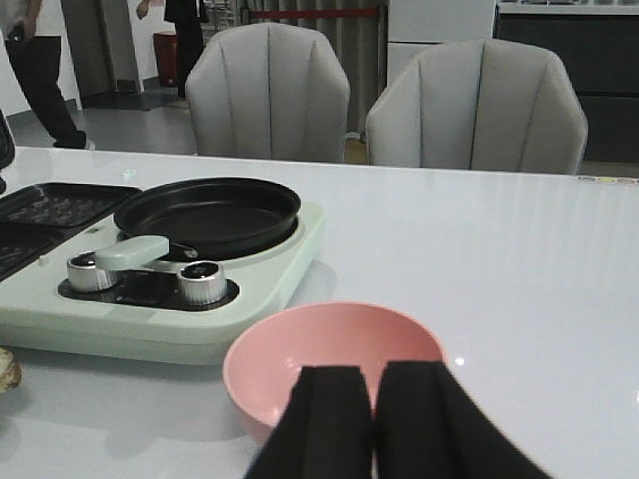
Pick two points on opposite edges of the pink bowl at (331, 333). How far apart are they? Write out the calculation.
Physical size ≈ 12.9 cm
Edges: (230, 392), (420, 323)
Apparent size = √((420 - 230)² + (392 - 323)²) = 202 px
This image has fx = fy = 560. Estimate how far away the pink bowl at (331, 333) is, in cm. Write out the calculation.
Depth = focal length × physical size / apparent size = 560 × 12.9 / 202 = 35.8 cm
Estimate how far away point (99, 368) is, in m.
0.42
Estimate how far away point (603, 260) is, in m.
0.59
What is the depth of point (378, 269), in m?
0.57
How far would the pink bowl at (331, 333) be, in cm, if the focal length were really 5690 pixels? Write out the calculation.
Depth = focal length × physical size / apparent size = 5690 × 12.9 / 202 = 363.4 cm
